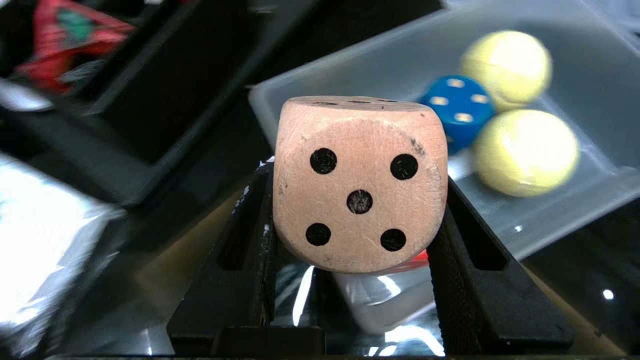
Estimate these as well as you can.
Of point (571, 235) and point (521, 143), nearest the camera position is point (521, 143).
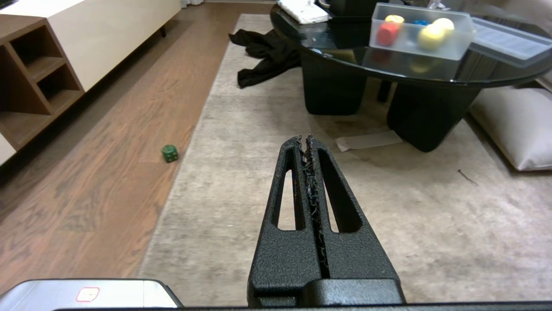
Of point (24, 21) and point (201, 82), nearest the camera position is point (24, 21).
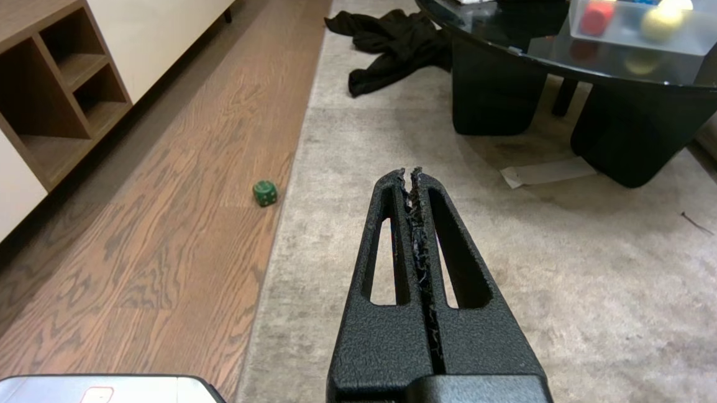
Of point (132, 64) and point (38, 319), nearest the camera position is point (38, 319).
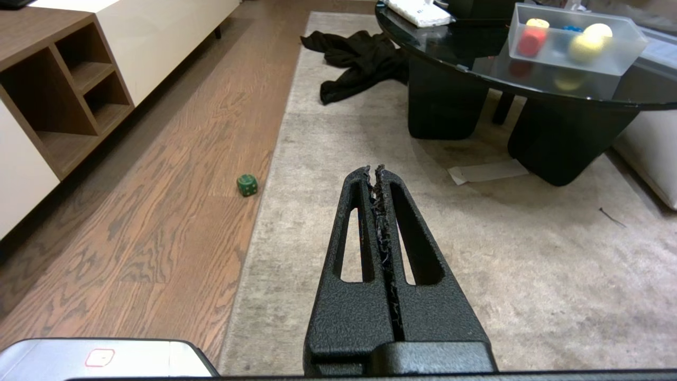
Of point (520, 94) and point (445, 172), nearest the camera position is point (520, 94).
